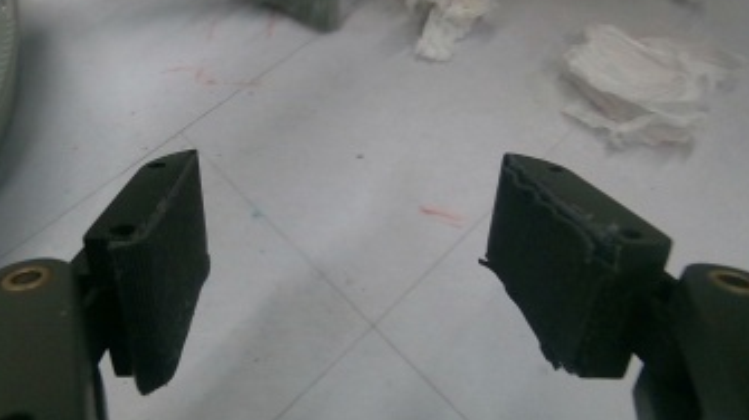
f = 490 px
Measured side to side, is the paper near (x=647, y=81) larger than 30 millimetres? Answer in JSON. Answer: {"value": true}
